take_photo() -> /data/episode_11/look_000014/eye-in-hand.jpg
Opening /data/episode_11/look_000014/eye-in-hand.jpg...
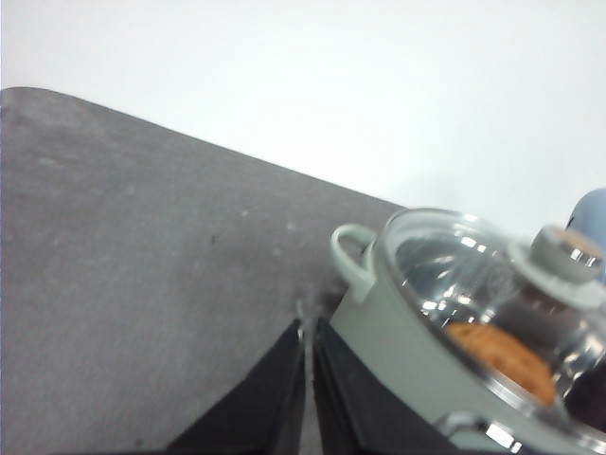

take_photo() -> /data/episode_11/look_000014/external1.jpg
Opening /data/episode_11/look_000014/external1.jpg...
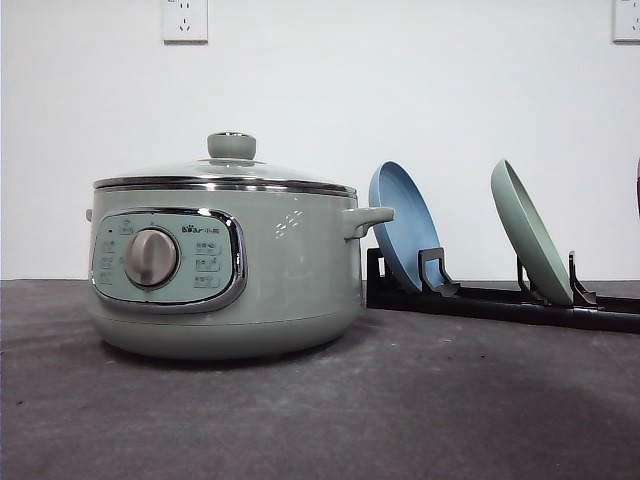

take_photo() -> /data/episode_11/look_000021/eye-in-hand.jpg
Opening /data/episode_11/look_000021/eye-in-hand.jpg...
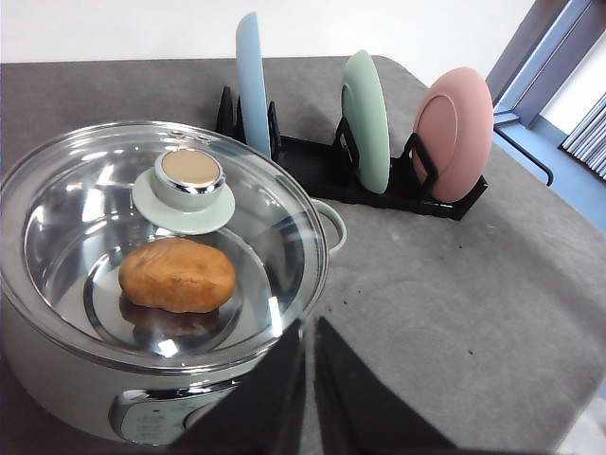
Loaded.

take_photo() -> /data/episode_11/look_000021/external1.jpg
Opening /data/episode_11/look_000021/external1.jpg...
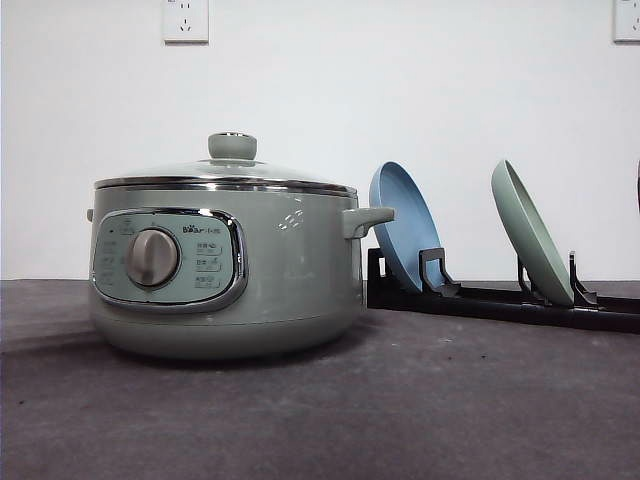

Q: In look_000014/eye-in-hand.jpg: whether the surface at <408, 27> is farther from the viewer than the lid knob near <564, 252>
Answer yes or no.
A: Yes.
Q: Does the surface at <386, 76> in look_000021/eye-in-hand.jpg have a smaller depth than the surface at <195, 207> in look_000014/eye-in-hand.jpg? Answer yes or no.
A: No.
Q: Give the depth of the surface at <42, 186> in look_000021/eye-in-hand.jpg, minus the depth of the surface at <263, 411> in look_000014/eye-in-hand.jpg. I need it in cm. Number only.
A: 24.8
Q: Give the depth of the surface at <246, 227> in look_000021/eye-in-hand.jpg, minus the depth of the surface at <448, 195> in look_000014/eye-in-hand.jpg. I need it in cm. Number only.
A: -36.9
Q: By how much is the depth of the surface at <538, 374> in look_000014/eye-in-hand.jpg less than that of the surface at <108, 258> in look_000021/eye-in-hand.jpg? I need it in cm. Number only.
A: 7.6
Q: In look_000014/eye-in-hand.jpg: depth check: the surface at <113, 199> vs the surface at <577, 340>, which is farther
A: surface at <113, 199>
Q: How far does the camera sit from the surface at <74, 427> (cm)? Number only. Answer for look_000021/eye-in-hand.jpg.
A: 33.9
